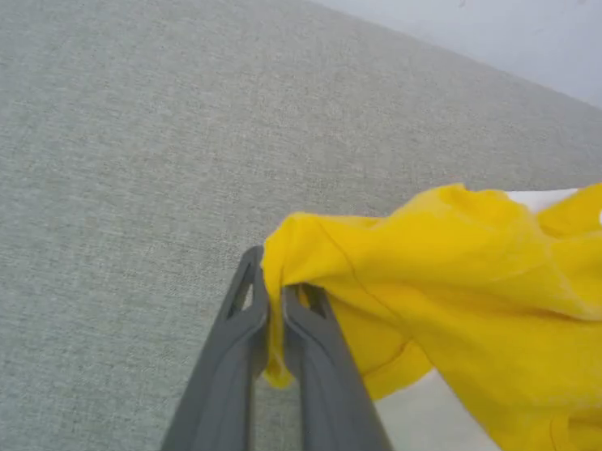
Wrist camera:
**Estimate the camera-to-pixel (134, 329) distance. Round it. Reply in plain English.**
Somewhere near 16 cm.

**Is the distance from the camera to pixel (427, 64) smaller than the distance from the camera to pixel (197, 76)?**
no

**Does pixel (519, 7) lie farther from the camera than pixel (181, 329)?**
yes

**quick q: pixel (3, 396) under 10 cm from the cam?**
no

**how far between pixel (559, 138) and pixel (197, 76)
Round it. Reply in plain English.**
About 29 cm, straight-line.

